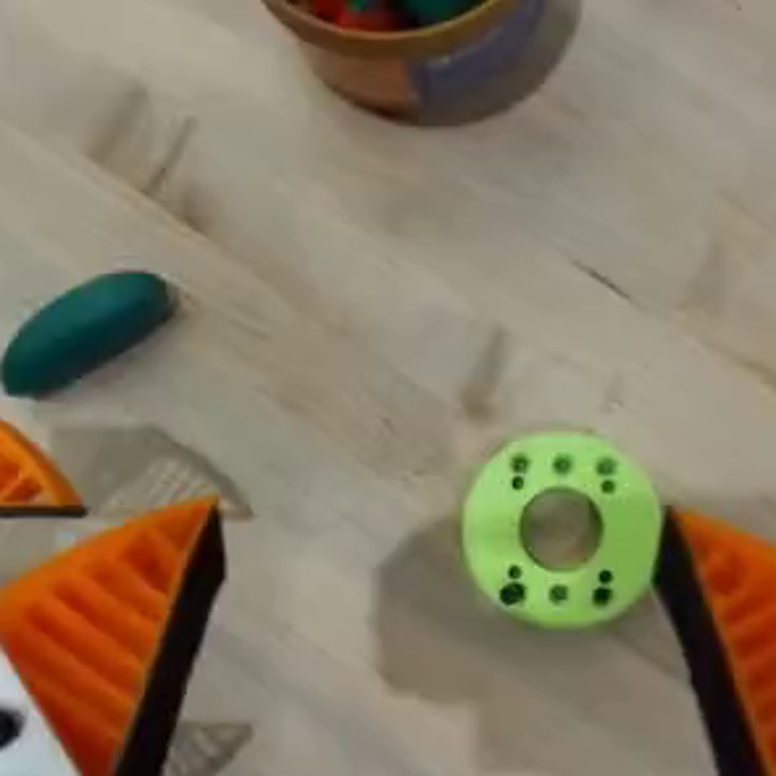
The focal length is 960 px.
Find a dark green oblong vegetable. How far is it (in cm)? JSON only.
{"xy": [90, 327], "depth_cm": 40.9}
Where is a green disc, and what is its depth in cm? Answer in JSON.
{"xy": [556, 535], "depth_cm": 42.8}
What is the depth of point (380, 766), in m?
0.445
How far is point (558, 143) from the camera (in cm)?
42.9
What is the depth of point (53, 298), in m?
0.445
